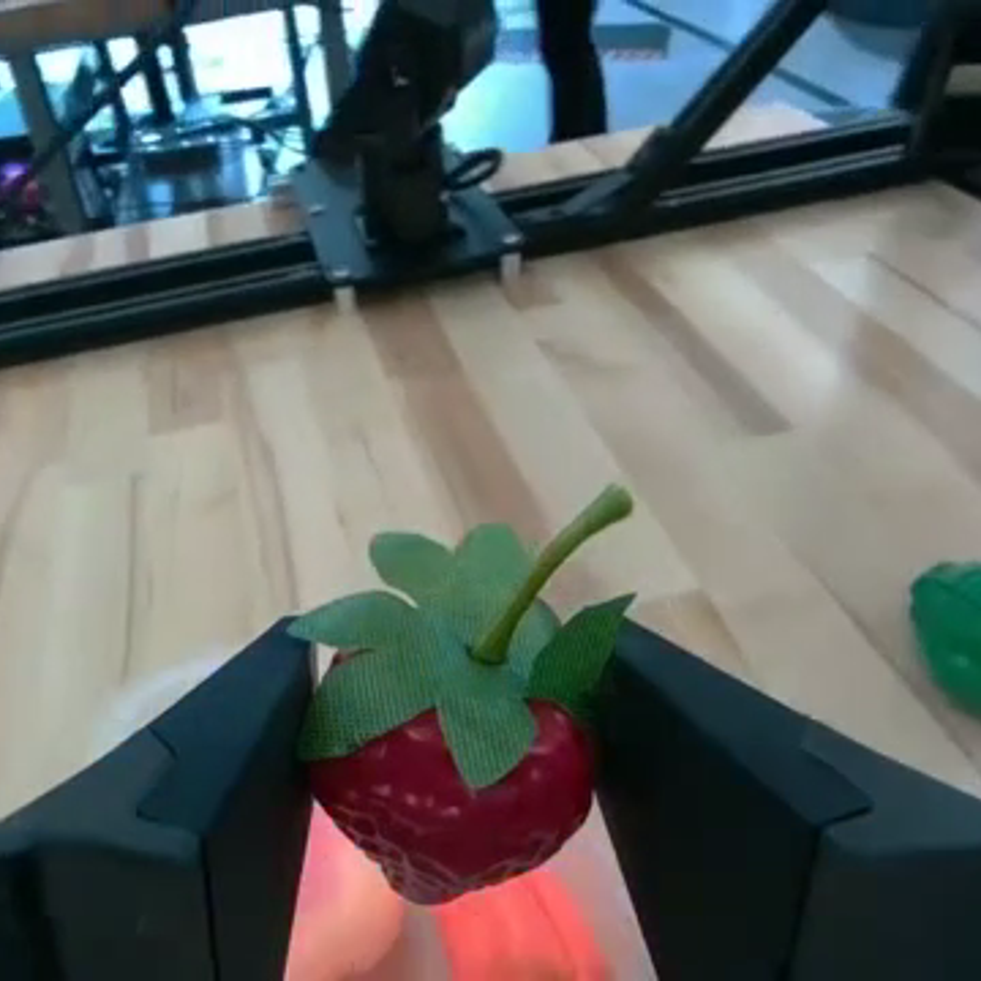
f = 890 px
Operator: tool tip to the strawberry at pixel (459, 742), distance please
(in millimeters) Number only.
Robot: 24
